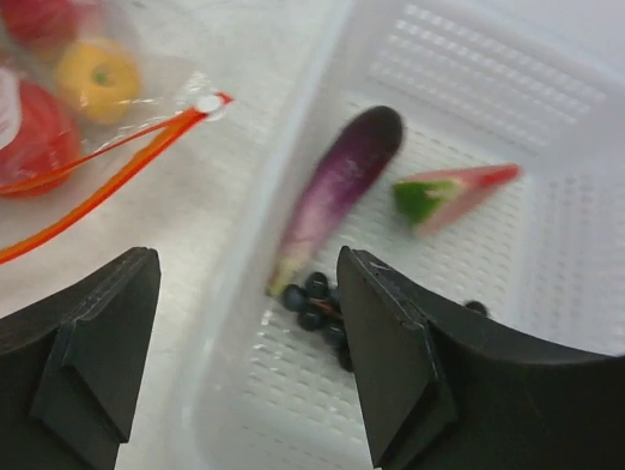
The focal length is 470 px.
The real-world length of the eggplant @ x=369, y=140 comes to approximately 149 mm.
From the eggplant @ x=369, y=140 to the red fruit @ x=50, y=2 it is 242 mm.
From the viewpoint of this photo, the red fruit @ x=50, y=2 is 320 mm away.
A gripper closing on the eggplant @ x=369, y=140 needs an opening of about 34 mm.
